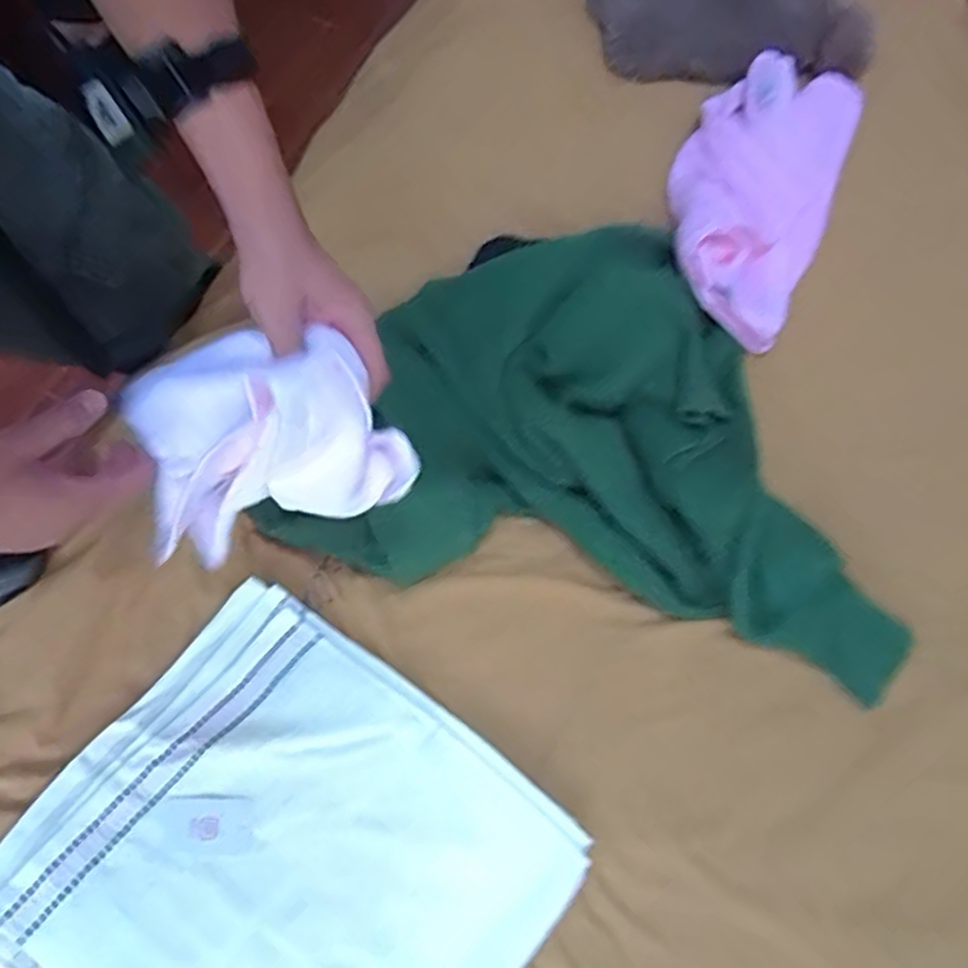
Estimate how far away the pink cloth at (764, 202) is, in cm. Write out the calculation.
Edge pixels: (838, 72), (725, 331)
True size ≈ 29.6 cm
Apparent size = √((838 - 725)² + (331 - 72)²) = 283 px
Focal length ≈ 750 px
Depth = focal length × true size / apparent size = 750 × 29.6 / 283 = 78.4 cm
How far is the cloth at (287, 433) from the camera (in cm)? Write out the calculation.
Edge pixels: (154, 555), (417, 455)
True size ≈ 19.3 cm
Apparent size = √((417 - 154)² + (555 - 455)²) = 281 px
Depth = focal length × true size / apparent size = 750 × 19.3 / 281 = 51.5 cm
